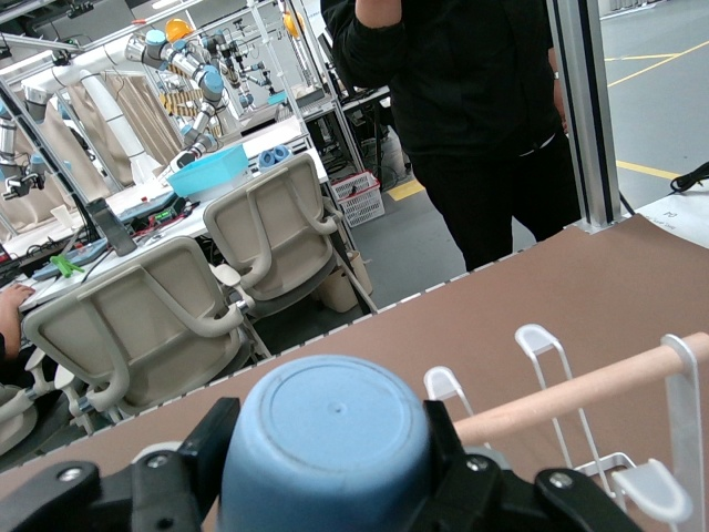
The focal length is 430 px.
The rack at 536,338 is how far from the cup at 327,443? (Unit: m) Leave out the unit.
0.189

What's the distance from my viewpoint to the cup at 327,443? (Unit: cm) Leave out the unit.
12.0

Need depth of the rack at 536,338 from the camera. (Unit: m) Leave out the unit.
0.266

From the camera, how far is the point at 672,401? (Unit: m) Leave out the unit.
0.223

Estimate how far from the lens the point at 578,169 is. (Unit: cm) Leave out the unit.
58.5

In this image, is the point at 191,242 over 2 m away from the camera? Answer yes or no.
no

